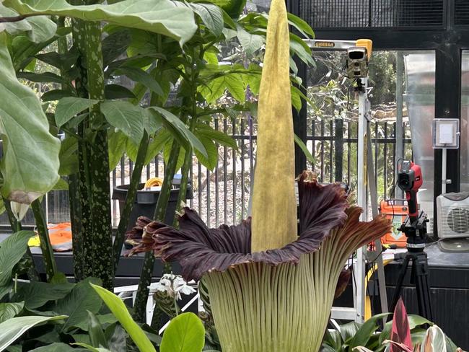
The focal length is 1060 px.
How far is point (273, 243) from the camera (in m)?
3.164
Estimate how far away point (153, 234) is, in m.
3.169
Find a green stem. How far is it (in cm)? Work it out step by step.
Pixel: (99, 164)
Opposite edges: (93, 1), (108, 289)
Apparent size = sqrt((108 - 93)^2 + (289 - 1)^2) = 288 px
True size ≈ 100.0 cm
Depth = focal length * true size / apparent size = 1060 * 100.0 / 288 = 368.1 cm
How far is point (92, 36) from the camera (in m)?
3.561
